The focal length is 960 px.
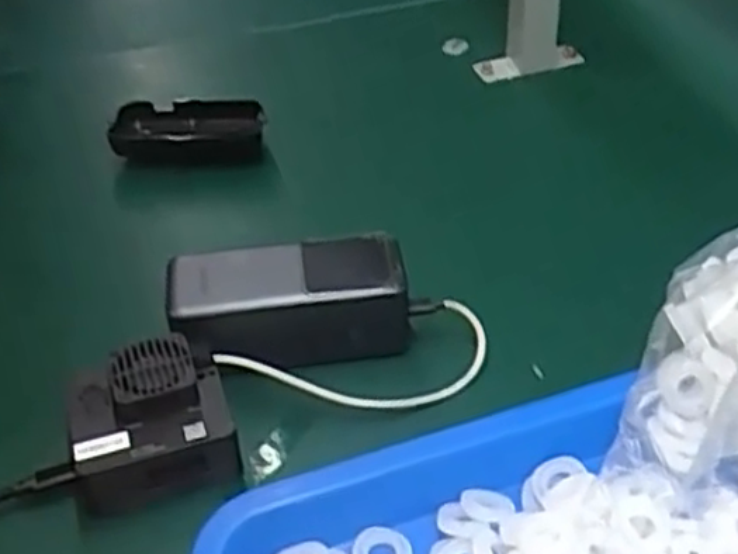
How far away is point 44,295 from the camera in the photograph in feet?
1.915

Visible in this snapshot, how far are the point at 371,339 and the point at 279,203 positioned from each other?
0.173m

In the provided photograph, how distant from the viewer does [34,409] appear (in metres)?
0.492

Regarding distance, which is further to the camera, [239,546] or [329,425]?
[329,425]

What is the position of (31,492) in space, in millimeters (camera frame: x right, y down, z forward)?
(-163, 104, 465)

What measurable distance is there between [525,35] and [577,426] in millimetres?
420

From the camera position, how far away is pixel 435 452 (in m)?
0.452

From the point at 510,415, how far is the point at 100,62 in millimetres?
522

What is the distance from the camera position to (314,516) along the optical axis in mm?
435

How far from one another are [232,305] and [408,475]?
0.132 m

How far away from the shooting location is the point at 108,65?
81.2cm

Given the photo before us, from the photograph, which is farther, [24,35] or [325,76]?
[325,76]

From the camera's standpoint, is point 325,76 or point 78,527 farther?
point 325,76

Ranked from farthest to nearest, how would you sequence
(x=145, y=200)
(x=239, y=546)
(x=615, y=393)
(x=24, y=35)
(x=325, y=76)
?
1. (x=325, y=76)
2. (x=24, y=35)
3. (x=145, y=200)
4. (x=615, y=393)
5. (x=239, y=546)

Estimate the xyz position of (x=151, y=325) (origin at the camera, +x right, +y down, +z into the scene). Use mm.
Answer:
(-113, 25, 500)

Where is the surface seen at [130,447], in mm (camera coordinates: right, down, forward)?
(-114, 82, 461)

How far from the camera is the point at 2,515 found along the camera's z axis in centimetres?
46.1

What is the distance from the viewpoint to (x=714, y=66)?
85.8 cm

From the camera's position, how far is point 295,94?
0.971 m

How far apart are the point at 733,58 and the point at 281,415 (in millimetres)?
570

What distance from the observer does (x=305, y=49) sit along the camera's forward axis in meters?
0.879

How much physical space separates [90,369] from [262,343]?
0.290 ft

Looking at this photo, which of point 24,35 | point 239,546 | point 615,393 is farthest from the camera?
point 24,35
